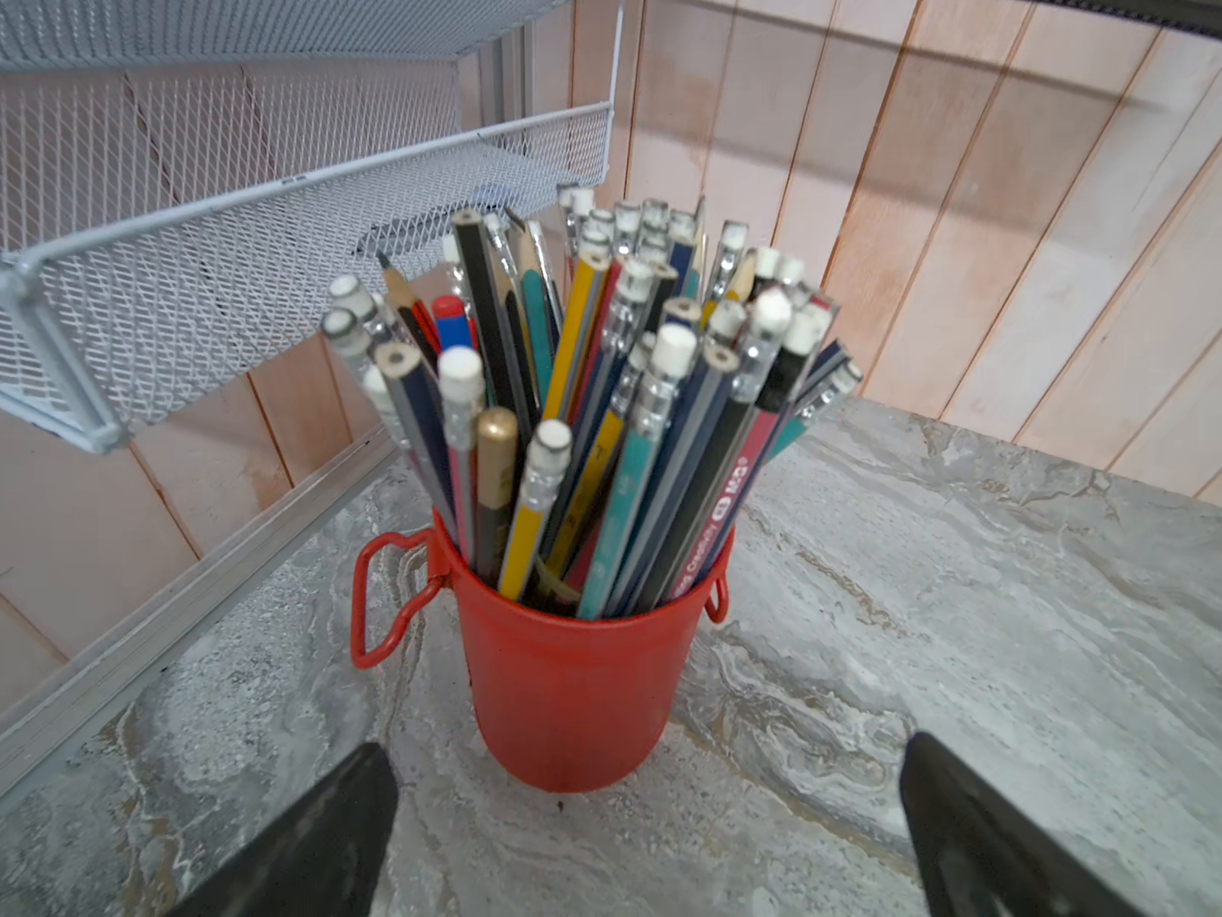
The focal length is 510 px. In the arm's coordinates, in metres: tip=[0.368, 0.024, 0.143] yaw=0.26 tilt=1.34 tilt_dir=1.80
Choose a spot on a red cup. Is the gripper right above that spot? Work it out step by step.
Red cup: at (570, 691)
Going straight down, the gripper lands: below the image
Error right in the image ≈ -0.016 m
Error up in the image ≈ 0.037 m
Image right, in the arm's axes = (cos(yaw), sin(yaw)) = (cos(0.26), sin(0.26)) = (0.966, 0.257)
Image up, in the arm's axes = (-sin(yaw), cos(yaw)) = (-0.257, 0.966)
Move = error right · image right + error up · image up = -0.016 · (0.966, 0.257) + 0.037 · (-0.257, 0.966) = (-0.025, 0.032) m
Goal = tip + move = (0.368, 0.024) + (-0.025, 0.032) = (0.343, 0.056) m
Length of the move = √((-0.025)² + 0.032²) = 0.041 m
Lined up (within 0.02 m)? 0.041 ≥ 0.02, so no
